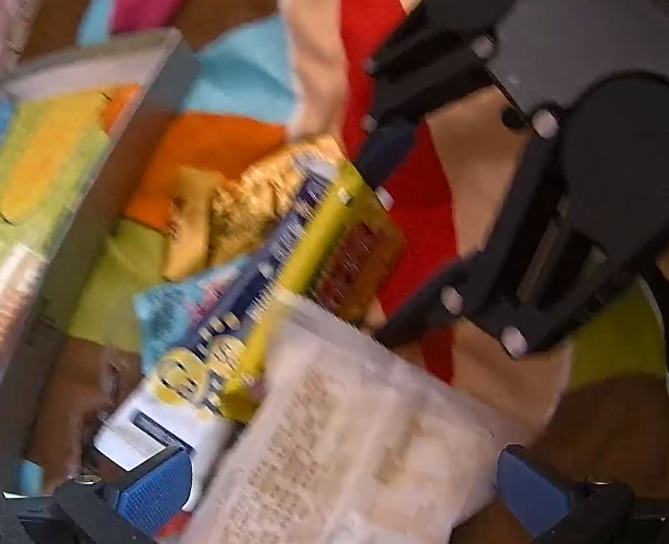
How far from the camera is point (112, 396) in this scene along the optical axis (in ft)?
0.702

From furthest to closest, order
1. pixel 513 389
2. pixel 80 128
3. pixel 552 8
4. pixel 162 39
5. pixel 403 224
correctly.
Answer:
pixel 80 128 > pixel 162 39 > pixel 403 224 > pixel 513 389 > pixel 552 8

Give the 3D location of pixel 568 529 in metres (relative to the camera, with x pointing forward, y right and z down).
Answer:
(0.072, 0.042, 0.045)

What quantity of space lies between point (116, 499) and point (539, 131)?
145 millimetres

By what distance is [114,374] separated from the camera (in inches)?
8.60

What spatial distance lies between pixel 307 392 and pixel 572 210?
10.0cm

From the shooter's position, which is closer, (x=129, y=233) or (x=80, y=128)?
(x=129, y=233)

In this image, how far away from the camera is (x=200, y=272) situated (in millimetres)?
240

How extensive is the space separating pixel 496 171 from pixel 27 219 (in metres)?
0.280

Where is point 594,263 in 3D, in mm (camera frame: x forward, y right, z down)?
(120, 69, -4)

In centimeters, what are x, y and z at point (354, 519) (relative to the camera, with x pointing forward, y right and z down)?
(13.9, 0.6, 7.6)

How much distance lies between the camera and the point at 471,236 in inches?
8.45

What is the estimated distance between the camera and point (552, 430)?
0.149 m

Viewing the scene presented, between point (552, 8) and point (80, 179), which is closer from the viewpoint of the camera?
point (552, 8)

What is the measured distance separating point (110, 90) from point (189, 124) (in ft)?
0.315

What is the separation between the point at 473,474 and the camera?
143mm

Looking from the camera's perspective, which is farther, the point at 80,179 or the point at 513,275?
the point at 80,179

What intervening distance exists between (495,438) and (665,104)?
117 mm

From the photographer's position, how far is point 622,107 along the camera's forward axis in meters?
0.110

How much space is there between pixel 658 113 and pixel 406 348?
12.8cm

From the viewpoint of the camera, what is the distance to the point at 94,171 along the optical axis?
0.729 feet

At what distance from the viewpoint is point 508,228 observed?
0.454 feet

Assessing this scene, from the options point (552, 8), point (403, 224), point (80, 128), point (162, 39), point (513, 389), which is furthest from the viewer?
point (80, 128)
